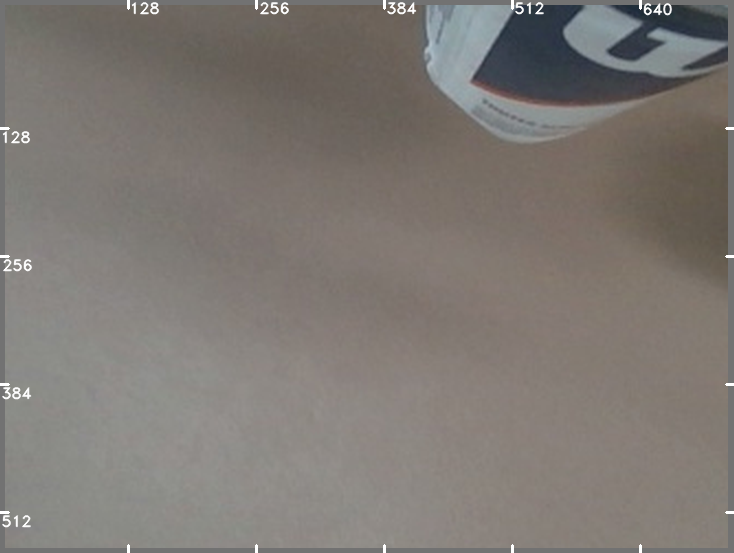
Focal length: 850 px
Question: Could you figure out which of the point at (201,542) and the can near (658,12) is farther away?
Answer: The point at (201,542).

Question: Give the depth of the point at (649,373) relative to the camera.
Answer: About 38.9 cm.

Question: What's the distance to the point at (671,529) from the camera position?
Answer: About 36.9 cm.

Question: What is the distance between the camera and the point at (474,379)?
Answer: About 41.2 cm.

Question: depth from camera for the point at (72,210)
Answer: About 51.1 cm.

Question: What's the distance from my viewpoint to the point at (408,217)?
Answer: About 44.6 cm.

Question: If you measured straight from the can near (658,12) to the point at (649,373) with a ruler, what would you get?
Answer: About 29.8 cm.

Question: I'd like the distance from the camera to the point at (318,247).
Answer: About 45.6 cm.

